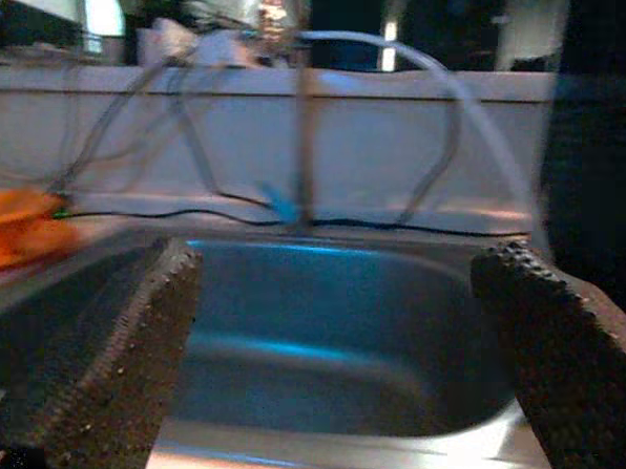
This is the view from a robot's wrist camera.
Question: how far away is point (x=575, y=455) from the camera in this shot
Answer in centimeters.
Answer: 7 cm, roughly.

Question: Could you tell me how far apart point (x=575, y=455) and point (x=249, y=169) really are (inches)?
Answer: Roughly 24 in.

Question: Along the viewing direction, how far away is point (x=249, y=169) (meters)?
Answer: Somewhere near 0.65 m.

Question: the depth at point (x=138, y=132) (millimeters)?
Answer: Its depth is about 655 mm.

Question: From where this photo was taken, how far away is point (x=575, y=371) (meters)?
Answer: Around 0.07 m.

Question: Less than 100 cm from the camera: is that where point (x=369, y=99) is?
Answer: yes

